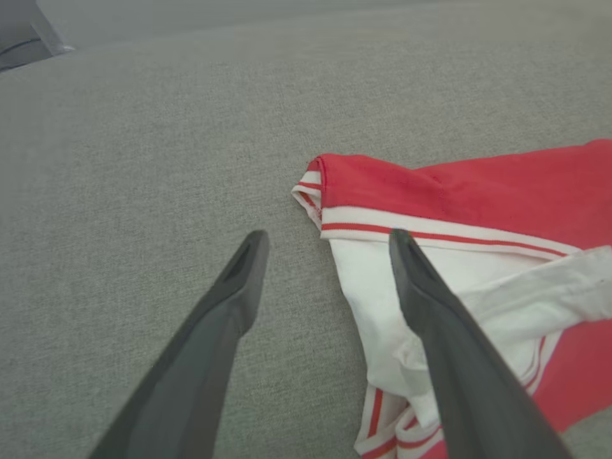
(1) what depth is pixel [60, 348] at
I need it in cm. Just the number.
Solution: 16.8
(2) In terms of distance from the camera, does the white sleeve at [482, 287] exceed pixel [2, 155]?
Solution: no
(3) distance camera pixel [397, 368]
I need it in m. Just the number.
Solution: 0.142
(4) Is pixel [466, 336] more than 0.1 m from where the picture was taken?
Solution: no
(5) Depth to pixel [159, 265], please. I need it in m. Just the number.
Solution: 0.186
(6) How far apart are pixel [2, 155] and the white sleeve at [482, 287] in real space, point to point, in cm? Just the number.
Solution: 33.9
